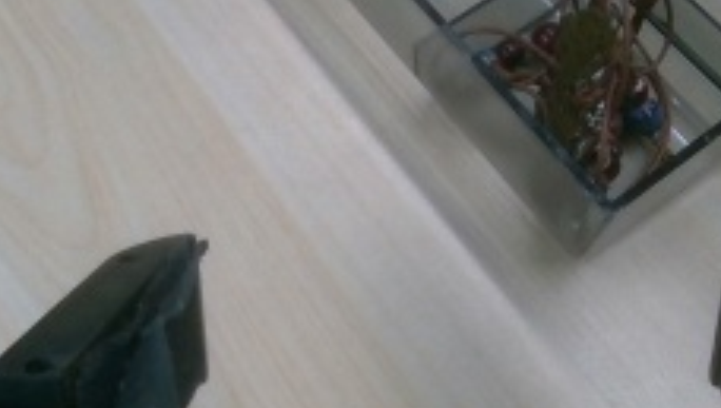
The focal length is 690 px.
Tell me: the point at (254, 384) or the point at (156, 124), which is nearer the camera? the point at (254, 384)
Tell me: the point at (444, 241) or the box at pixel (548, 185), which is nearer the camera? the box at pixel (548, 185)
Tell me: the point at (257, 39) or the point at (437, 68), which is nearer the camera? the point at (437, 68)
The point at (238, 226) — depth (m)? 0.179 meters
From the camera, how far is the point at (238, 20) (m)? 0.203 meters
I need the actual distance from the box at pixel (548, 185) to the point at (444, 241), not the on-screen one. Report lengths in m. 0.036 meters
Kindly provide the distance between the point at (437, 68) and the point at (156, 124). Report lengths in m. 0.081 meters
